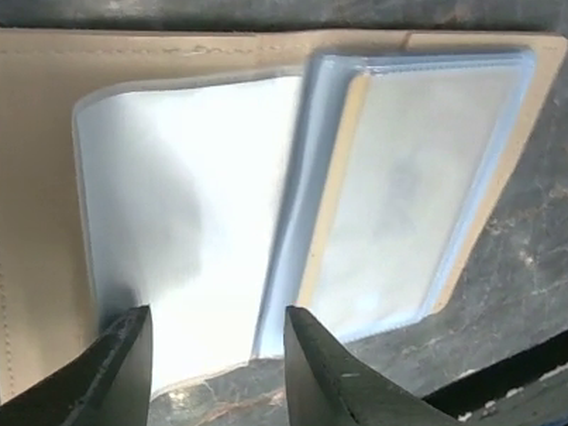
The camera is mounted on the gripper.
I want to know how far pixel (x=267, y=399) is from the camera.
About 0.217 m.
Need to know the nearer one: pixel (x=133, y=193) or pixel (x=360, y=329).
Pixel (x=133, y=193).
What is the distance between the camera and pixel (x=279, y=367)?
About 0.209 m.
